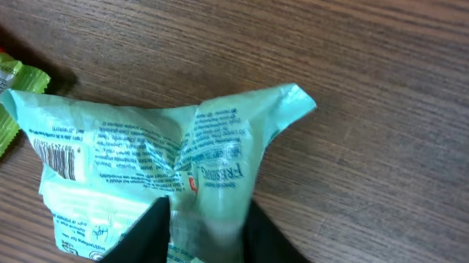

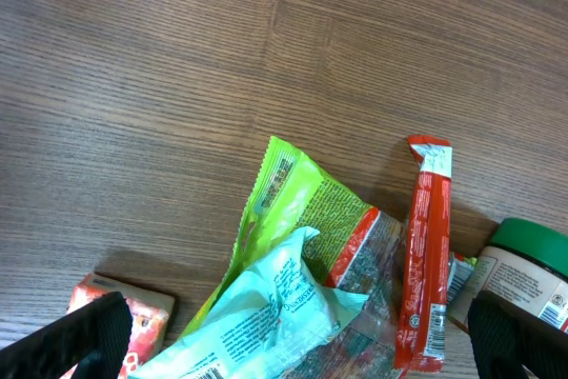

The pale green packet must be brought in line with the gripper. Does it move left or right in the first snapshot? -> right
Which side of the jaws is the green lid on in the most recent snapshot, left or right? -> right
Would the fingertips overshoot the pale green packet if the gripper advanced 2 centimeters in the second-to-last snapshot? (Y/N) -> Y
